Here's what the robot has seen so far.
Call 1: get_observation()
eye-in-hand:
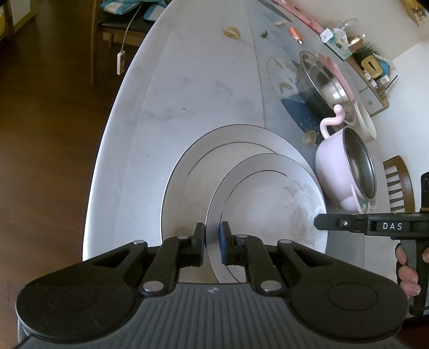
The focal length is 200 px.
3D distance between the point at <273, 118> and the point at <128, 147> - 21.2 cm
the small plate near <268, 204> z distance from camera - 19.5 cm
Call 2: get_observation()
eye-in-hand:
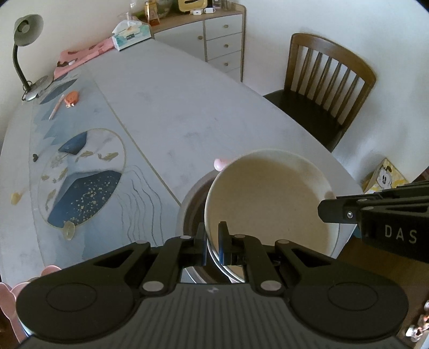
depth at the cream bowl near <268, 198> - 17.5 cm
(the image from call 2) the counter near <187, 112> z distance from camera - 41.4 cm
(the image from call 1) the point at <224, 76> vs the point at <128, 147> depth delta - 8.9 cm
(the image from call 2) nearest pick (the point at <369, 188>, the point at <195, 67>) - the point at <195, 67>
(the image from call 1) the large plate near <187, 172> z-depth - 15.9 cm
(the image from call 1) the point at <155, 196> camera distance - 17.5 cm
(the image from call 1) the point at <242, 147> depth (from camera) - 19.1 cm
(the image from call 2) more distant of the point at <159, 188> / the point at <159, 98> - the point at <159, 98>
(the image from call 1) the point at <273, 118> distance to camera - 28.4 cm
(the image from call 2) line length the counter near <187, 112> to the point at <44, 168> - 37.8 cm
